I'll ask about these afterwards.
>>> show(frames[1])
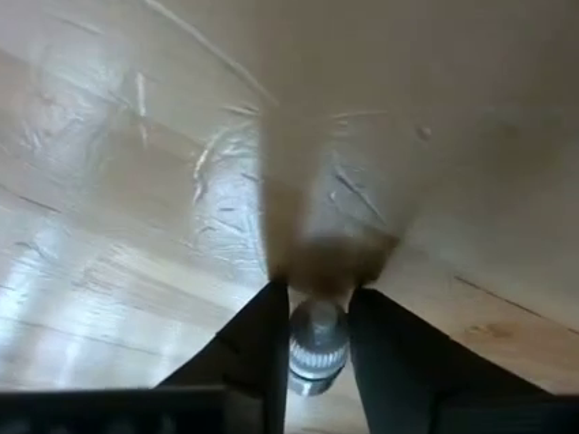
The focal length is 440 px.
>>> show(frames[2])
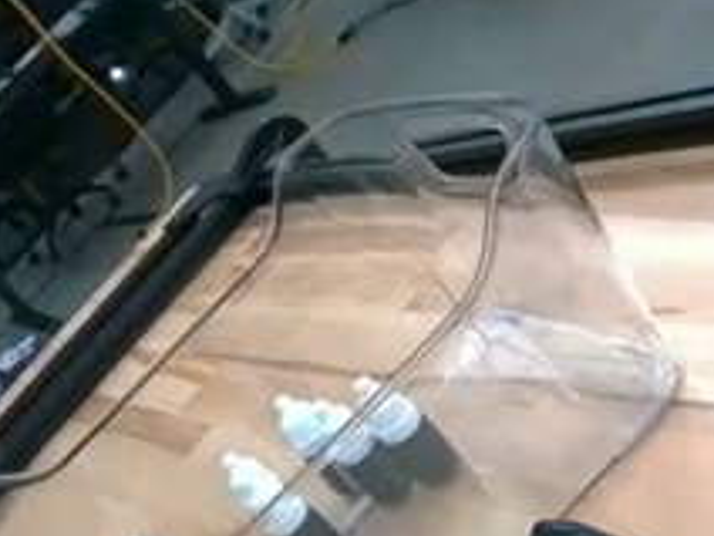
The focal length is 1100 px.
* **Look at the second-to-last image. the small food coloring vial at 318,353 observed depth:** 9.5 centimetres
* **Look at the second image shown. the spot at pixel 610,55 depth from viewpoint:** 277.6 centimetres
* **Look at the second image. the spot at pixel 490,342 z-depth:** 42.9 centimetres
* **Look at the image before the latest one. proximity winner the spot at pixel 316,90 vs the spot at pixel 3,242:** the spot at pixel 316,90
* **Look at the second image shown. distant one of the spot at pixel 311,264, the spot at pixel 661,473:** the spot at pixel 311,264
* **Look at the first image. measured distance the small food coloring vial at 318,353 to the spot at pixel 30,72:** 7.4 centimetres
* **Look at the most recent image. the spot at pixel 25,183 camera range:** 434.2 centimetres
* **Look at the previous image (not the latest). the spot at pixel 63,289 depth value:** 10.6 centimetres
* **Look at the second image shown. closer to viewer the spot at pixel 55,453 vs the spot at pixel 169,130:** the spot at pixel 55,453
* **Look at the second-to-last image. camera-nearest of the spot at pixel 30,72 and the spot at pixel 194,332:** the spot at pixel 30,72
